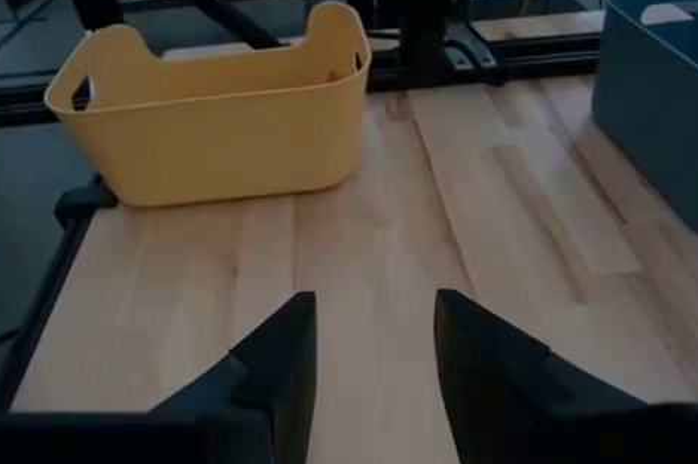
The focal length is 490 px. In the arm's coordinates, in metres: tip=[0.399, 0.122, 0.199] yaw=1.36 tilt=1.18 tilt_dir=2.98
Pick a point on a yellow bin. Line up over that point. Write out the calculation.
Yellow bin: at (222, 127)
Where the gripper would land: below the image
Offset right in the image: about -0.102 m
Offset up in the image: about 0.276 m
Image right, in the arm's axes = (cos(yaw), sin(yaw)) = (cos(1.36), sin(1.36)) = (0.209, 0.978)
Image up, in the arm's axes = (-sin(yaw), cos(yaw)) = (-0.978, 0.209)
Move = offset right * image right + offset up * image up = -0.102 * (0.209, 0.978) + 0.276 * (-0.978, 0.209) = (-0.291, -0.042) m
New position = tip + move = (0.399, 0.122) + (-0.291, -0.042) = (0.108, 0.080) m
Length of the move = sqrt((-0.291)^2 + (-0.042)^2) = 0.294 m
Lined up to begin with (within 0.02 m)? 0.294 >= 0.02, so no
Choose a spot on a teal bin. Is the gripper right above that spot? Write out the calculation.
Teal bin: at (692, 82)
Where the gripper would land: below the image
Offset right in the image: about 0.255 m
Offset up in the image: about 0.265 m
Image right, in the arm's axes = (cos(yaw), sin(yaw)) = (cos(1.36), sin(1.36)) = (0.209, 0.978)
Image up, in the arm's axes = (-sin(yaw), cos(yaw)) = (-0.978, 0.209)
Move = offset right * image right + offset up * image up = 0.255 * (0.209, 0.978) + 0.265 * (-0.978, 0.209) = (-0.206, 0.305) m
New position = tip + move = (0.399, 0.122) + (-0.206, 0.305) = (0.193, 0.427) m
Length of the move = sqrt((-0.206)^2 + 0.305^2) = 0.368 m
Lined up (within 0.02 m)? 0.368 >= 0.02, so no
